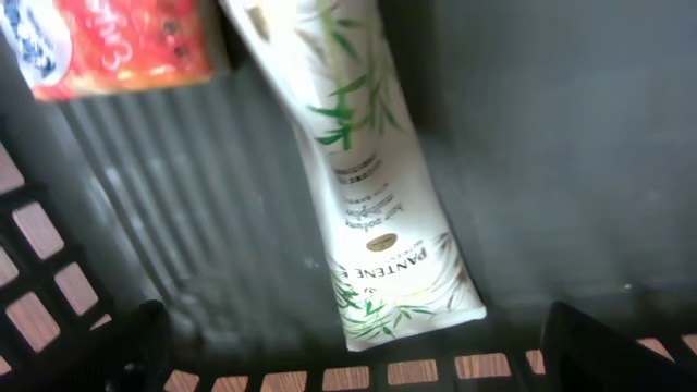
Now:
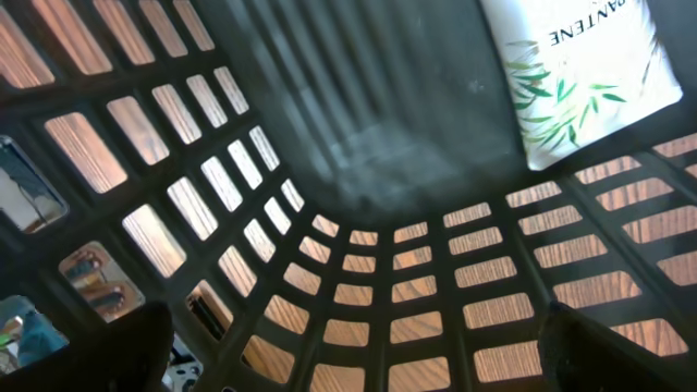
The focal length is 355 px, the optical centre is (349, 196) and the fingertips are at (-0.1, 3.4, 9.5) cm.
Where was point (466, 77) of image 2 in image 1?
[302, 253]
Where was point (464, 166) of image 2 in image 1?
[297, 327]
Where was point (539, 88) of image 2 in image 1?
[351, 301]
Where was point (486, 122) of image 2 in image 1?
[318, 295]
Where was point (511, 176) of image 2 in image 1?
[339, 348]
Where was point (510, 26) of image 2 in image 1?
[328, 245]
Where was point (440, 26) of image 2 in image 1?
[278, 208]
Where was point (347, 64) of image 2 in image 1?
[183, 213]
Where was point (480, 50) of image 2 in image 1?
[315, 236]
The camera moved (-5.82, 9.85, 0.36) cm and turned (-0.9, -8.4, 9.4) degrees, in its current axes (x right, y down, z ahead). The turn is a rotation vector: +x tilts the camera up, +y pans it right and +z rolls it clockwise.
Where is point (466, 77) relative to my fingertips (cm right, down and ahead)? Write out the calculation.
Same point in image 1: (302, 253)
Lens distortion: small
Without the rotation = (302, 253) rotated by (0.9, 8.4, -9.4) degrees = (364, 250)
Shift in y = 250 - 77 = 173 px
Pixels from centre = 250 - 196 = 54 px
Depth = (focal length * move down - pixels from centre * move ahead) / shift = (355 * 9.85 - 54 * 0.36) / 173 = (3496.75 - 19.44) / 173 = 3477.31 / 173 = 20.1 cm
Right of the camera = (x - centre x) * depth / focal length = (466 - 349) * 20.1 / 355 = 6.6 cm
Down from the camera = (y - centre y) * depth / focal length = (77 - 196) * 20.1 / 355 = -6.7 cm
Offset = (right, down, depth) - fingertips = (6.6, -6.7, 20.1) - (-0.1, 3.4, 9.5) = (6.7, -10.1, 10.6) cm
Between the fingers? no
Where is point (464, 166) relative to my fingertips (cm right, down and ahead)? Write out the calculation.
Same point in image 1: (297, 327)
Lens distortion: small
Without the rotation = (297, 327) rotated by (0.9, 8.4, -9.4) degrees = (371, 322)
Shift in y = 322 - 166 = 156 px
Pixels from centre = 322 - 196 = 126 px
Depth = (focal length * move down - pixels from centre * move ahead) / shift = (355 * 9.85 - 126 * 0.36) / 156 = (3496.75 - 45.36) / 156 = 3451.39 / 156 = 22.1 cm
Right of the camera = (x - centre x) * depth / focal length = (464 - 349) * 22.1 / 355 = 7.2 cm
Down from the camera = (y - centre y) * depth / focal length = (166 - 196) * 22.1 / 355 = -1.9 cm
Offset = (right, down, depth) - fingertips = (7.2, -1.9, 22.1) - (-0.1, 3.4, 9.5) = (7.3, -5.3, 12.6) cm
Between the fingers? no
